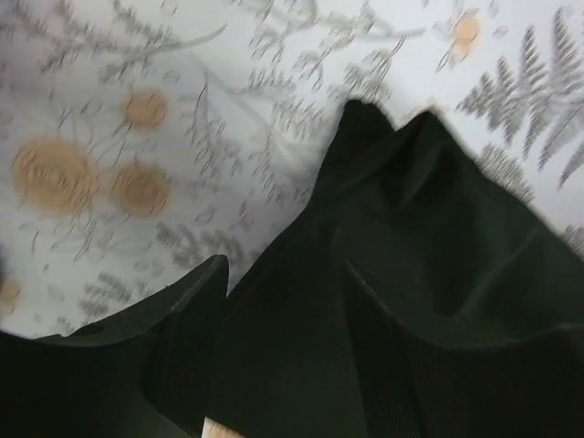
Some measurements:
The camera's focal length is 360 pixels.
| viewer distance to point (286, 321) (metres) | 0.20 |
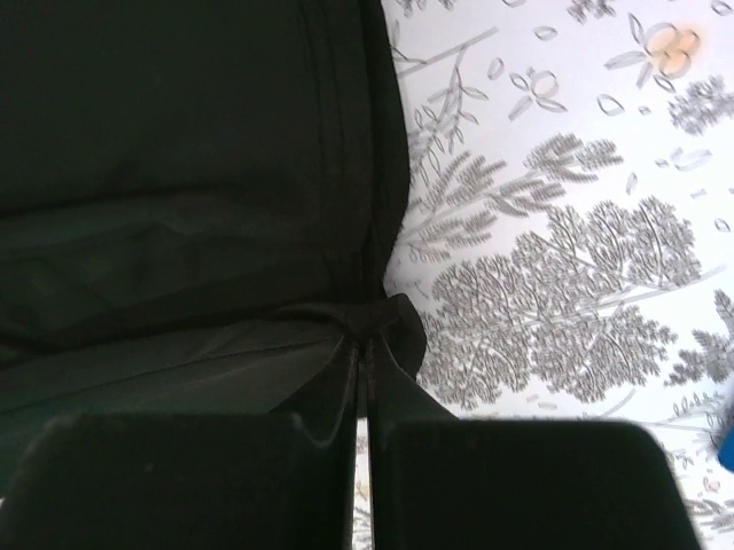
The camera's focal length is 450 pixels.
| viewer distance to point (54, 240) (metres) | 0.19 |
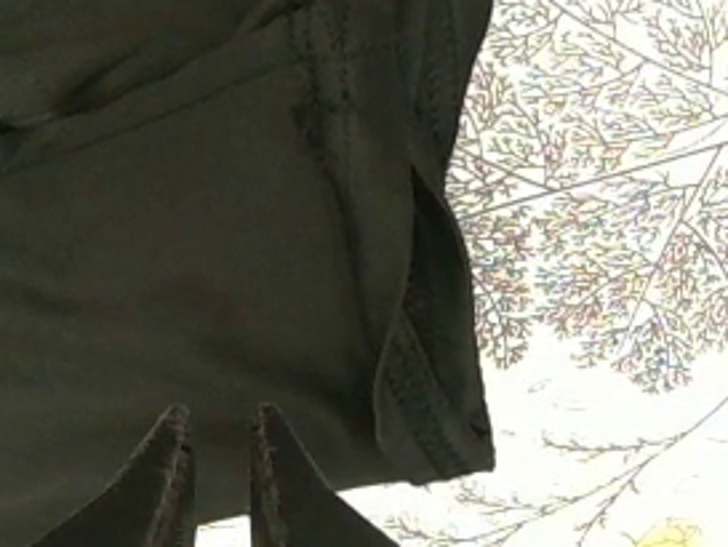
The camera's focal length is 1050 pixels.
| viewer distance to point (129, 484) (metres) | 0.11 |
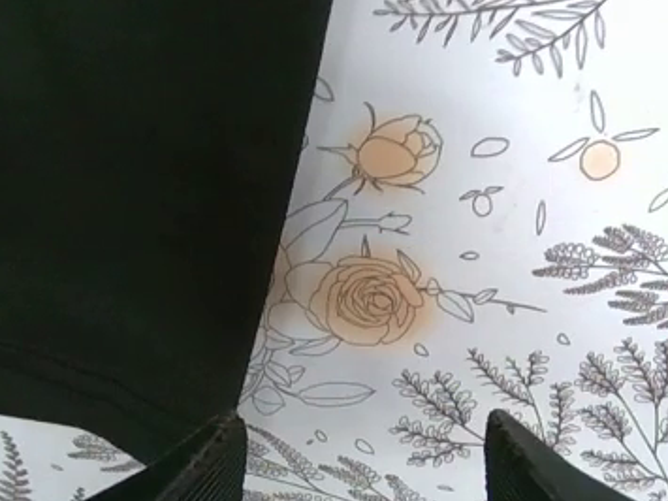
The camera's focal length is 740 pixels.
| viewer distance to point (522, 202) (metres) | 0.17 |
